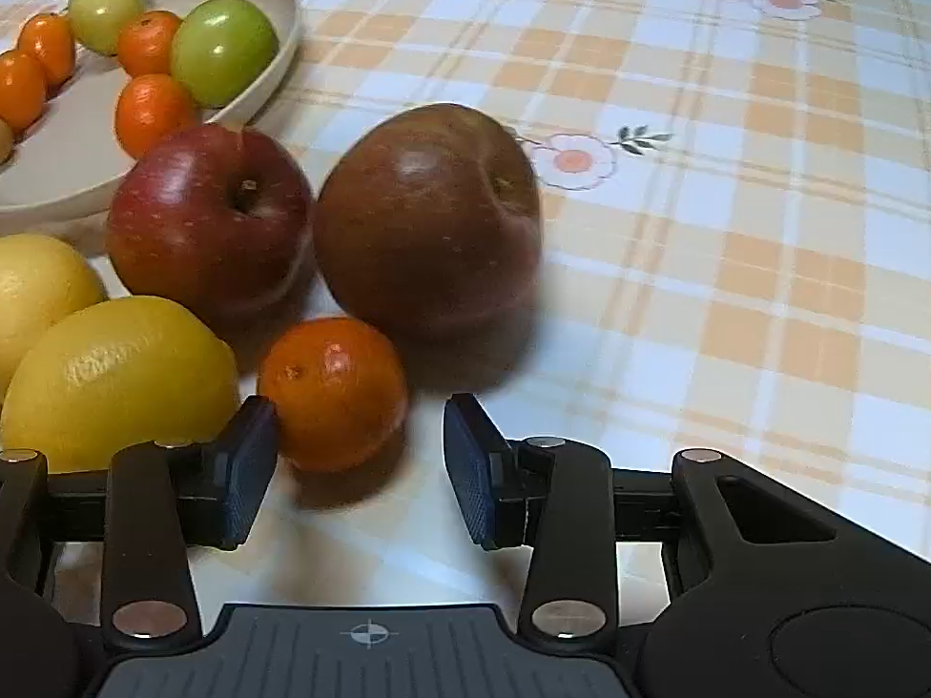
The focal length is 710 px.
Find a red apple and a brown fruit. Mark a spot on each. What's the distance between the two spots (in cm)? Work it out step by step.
Red apple: pixel (210, 216), depth ≈ 19.7 cm
Brown fruit: pixel (427, 216), depth ≈ 17.1 cm
Gap in the image plane ≈ 5.8 cm
Depth gap = 19.7 - 17.1 = 2.6 cm
Distance = √(gap in the image plane² + depth gap²) = √(5.8² + 2.6²) = 6.4 cm
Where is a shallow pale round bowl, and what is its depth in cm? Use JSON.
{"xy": [67, 169], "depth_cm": 31.0}
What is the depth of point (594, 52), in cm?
28.9
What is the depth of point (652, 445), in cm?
16.8
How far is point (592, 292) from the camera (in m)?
0.206
